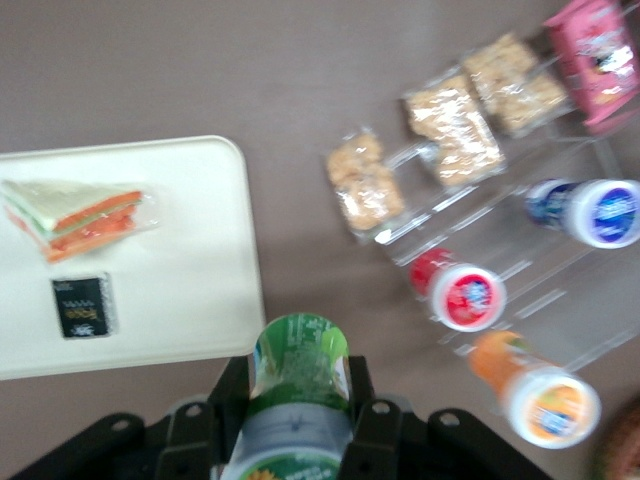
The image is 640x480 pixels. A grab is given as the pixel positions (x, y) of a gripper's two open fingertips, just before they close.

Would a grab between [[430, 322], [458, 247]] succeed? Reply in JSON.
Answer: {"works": true}

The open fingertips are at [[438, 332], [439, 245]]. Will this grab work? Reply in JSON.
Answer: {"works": false, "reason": "blocked"}

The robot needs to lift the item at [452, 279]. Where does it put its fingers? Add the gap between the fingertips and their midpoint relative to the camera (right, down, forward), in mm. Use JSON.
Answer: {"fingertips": [[426, 321], [484, 254]], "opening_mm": 77, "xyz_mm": [115, 42, 337]}

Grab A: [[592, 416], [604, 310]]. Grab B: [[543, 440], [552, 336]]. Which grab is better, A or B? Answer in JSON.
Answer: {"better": "B", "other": "misses"}

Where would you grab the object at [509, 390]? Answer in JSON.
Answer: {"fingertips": [[493, 424], [571, 354]]}

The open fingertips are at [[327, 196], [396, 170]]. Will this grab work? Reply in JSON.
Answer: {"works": true}

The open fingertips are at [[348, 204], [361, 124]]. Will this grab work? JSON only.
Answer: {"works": false, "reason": "finger_hits_object"}

